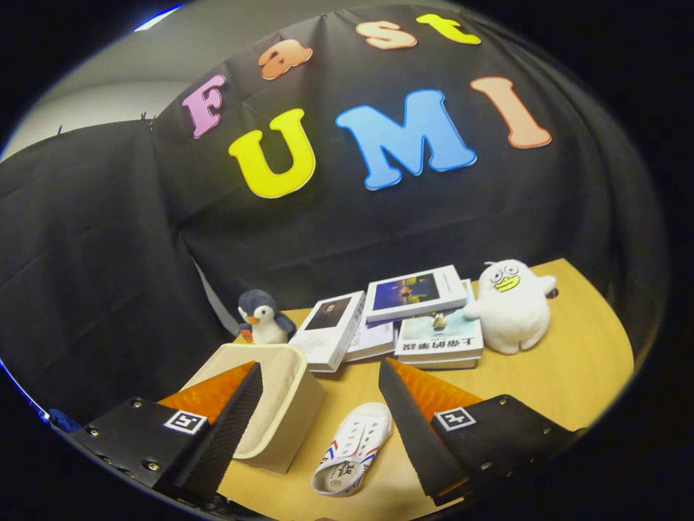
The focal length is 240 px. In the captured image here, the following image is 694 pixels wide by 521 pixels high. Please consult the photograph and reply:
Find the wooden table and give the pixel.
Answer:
(532, 383)

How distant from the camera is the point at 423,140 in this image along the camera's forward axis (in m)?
0.59

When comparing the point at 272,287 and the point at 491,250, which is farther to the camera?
the point at 272,287

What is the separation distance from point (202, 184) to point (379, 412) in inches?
45.14

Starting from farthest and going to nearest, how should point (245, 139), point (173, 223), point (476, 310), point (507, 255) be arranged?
point (173, 223)
point (245, 139)
point (507, 255)
point (476, 310)

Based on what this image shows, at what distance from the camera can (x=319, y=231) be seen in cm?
82.8

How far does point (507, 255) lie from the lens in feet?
2.17

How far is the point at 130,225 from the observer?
73.7cm

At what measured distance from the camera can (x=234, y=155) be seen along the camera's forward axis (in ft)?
2.57

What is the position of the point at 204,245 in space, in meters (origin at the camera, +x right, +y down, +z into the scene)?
(-0.701, -0.092, 1.028)

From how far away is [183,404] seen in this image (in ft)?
0.23

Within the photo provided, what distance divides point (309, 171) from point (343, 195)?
0.15 m

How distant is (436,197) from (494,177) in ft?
0.68

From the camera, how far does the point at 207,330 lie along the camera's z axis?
1.03 metres

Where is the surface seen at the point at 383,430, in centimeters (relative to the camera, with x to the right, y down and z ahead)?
(6.7, 30.2, 27.8)

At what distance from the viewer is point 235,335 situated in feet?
4.05

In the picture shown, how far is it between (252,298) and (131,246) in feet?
2.47

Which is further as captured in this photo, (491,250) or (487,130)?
(491,250)
